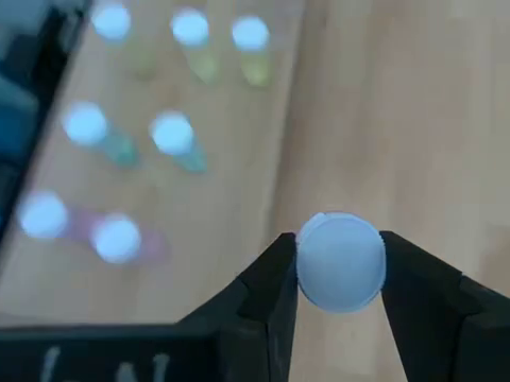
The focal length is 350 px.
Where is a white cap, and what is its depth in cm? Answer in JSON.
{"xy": [341, 244], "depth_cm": 9.2}
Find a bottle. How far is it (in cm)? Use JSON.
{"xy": [173, 134], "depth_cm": 23.2}
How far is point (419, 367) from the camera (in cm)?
7.6
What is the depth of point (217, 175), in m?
0.292
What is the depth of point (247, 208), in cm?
28.7
